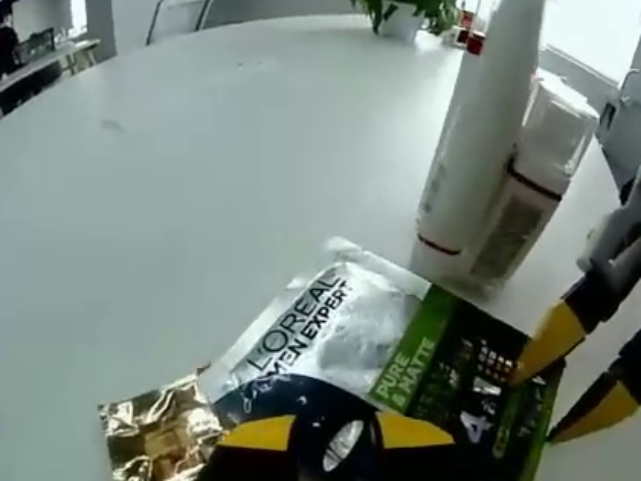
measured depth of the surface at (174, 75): 45.4 centimetres.
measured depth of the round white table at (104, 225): 19.6 centimetres.
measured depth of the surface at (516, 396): 12.3 centimetres.
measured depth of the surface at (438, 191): 13.5 centimetres.
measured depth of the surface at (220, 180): 23.4 centimetres.
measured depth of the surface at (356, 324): 15.1 centimetres.
